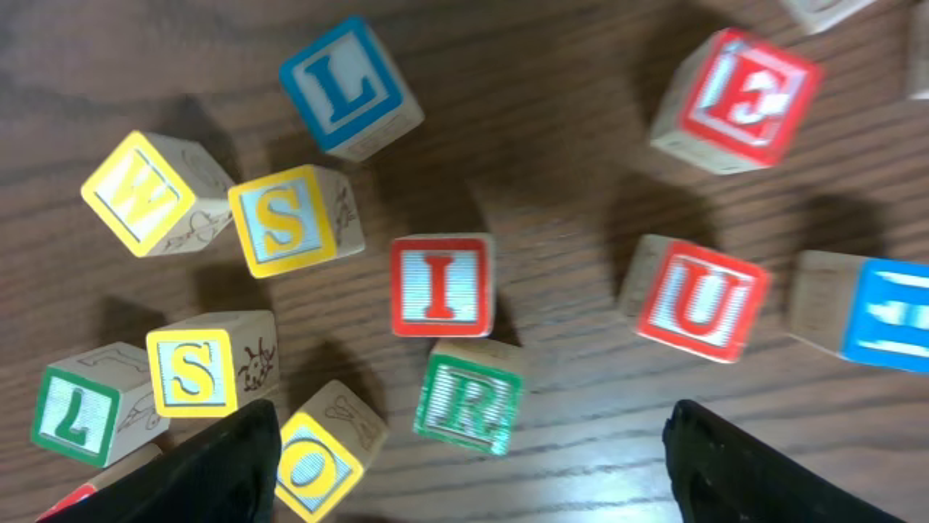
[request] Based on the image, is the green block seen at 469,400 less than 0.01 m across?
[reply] no
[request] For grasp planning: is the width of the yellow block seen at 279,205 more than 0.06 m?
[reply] no
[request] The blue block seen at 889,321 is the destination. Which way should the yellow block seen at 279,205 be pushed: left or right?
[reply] right
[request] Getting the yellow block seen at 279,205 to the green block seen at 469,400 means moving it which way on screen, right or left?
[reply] right
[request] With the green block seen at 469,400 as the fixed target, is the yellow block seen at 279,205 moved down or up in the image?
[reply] down
